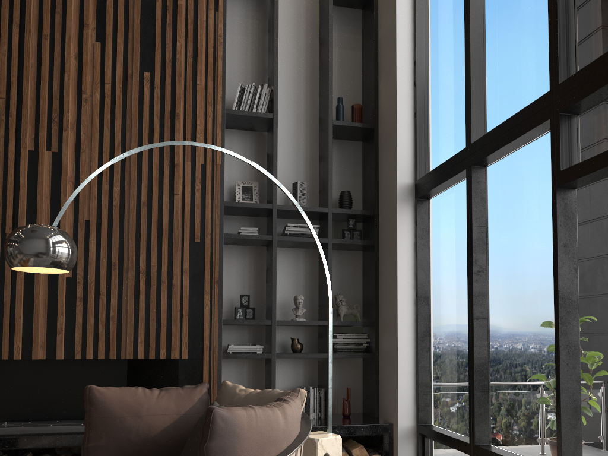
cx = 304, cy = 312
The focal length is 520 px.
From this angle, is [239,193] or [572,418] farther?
[239,193]

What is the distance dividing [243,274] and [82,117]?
5.99 feet

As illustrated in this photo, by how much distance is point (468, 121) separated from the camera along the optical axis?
3620 mm

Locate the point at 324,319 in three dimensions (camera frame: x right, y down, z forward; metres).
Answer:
(0.19, 0.07, 4.76)

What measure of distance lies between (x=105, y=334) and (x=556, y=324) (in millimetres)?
3185

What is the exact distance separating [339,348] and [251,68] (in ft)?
9.14

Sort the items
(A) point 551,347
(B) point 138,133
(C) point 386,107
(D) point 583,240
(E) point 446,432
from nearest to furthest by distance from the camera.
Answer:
(A) point 551,347
(E) point 446,432
(B) point 138,133
(C) point 386,107
(D) point 583,240

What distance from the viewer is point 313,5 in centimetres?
512

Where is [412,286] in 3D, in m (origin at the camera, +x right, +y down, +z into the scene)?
(0.91, -0.22, 4.39)

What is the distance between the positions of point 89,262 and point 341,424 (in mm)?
2405

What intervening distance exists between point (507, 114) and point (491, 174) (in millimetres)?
384

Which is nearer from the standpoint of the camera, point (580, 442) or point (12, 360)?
point (580, 442)

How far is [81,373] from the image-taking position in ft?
14.6

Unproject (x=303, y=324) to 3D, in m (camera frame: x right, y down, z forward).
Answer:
(0.00, 0.11, 4.60)

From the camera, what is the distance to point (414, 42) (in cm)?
450

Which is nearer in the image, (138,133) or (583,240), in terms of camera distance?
(138,133)

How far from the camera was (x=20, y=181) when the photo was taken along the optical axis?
3965 millimetres

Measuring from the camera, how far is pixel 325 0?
16.2 feet

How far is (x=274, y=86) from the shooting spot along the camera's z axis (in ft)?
15.2

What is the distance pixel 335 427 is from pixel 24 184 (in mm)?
3084

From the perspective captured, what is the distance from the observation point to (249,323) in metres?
4.49

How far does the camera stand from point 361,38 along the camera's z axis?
206 inches

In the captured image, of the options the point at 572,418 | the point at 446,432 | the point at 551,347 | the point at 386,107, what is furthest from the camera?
the point at 386,107
